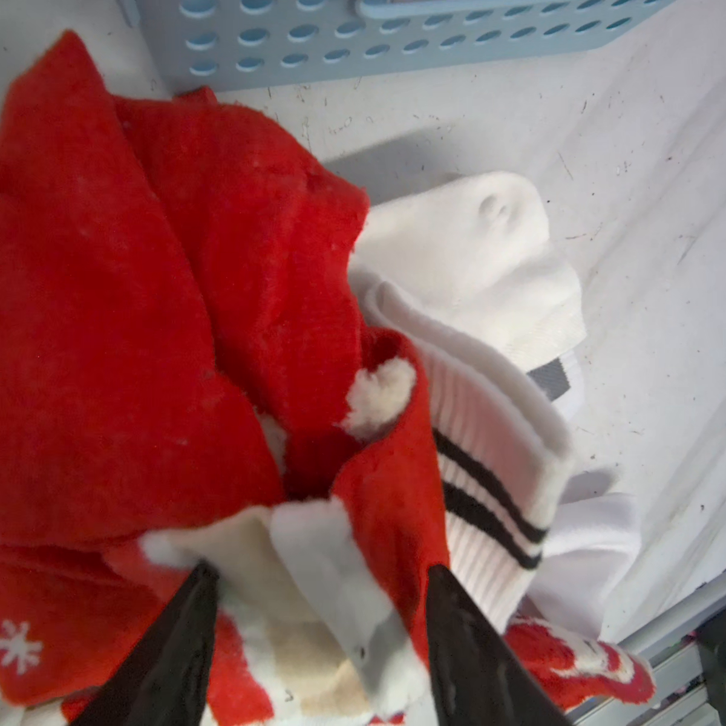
**A vertical line starts at the photo's centre and slides sideways. To cross the red sock at x=82, y=327 before reaching a side edge, which way should it slide, right or left?**
left

**If the arm reached for the image centre instead of the red sock at x=82, y=327, which way would it be off from the red sock at x=82, y=327, left or right?**
right

